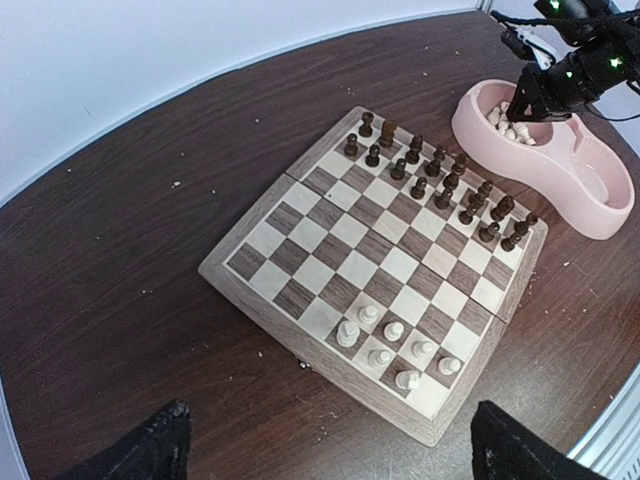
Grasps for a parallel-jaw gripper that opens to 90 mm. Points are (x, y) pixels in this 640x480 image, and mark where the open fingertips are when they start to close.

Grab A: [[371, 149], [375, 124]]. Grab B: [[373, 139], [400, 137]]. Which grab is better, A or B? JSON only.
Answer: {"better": "B", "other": "blocked"}

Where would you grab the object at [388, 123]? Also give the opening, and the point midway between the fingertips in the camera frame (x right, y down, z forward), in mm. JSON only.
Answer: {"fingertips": [[373, 137], [399, 140]], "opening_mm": 31, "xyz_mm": [68, -131, 378]}

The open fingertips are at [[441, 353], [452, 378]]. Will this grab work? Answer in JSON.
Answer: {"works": true}

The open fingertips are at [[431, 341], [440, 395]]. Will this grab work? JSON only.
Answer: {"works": false, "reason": "blocked"}

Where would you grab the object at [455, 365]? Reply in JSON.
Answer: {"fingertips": [[440, 339], [450, 392]]}

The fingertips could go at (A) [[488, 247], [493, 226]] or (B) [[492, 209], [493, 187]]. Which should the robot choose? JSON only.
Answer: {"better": "A", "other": "misses"}

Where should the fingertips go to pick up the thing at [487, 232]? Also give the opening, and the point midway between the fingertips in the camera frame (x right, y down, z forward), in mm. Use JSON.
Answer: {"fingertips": [[486, 250], [487, 220]], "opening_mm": 36, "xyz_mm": [169, -16, 334]}

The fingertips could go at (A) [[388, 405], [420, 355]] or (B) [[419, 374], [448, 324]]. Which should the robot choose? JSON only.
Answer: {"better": "A", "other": "finger_hits_object"}

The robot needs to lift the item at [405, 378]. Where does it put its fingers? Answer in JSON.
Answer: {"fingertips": [[392, 407], [413, 351]]}

